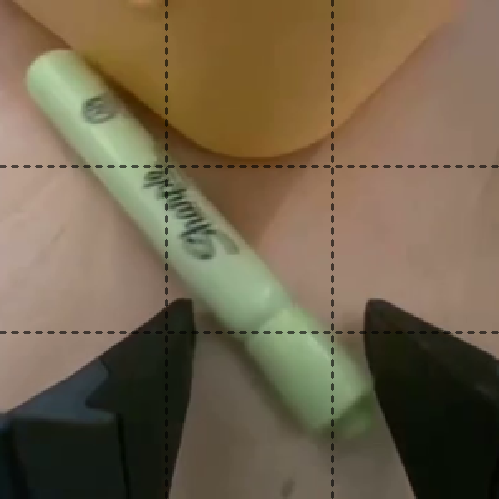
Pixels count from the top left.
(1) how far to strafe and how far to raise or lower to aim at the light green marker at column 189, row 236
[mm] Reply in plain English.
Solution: 20 mm left and 23 mm up in the end effector's frame.
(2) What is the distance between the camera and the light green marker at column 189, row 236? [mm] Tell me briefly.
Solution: Depth: 103 mm.
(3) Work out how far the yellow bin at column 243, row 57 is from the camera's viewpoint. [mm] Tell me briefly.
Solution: It's 87 mm away.
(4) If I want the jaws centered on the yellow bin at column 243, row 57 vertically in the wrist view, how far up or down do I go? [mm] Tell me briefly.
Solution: Nudge it 60 mm up.
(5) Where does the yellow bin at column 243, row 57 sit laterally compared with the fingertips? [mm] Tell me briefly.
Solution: From here, 8 mm left.
